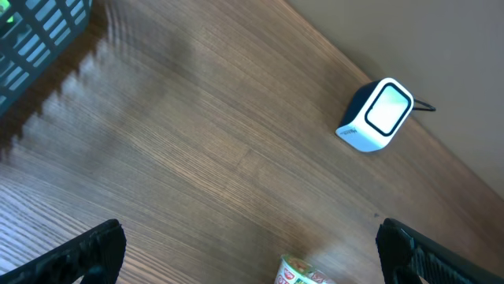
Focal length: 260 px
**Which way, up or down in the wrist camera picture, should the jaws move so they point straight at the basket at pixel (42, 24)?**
up

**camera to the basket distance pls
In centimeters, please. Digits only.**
26.6

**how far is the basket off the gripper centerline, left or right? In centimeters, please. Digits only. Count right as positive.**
-22.0

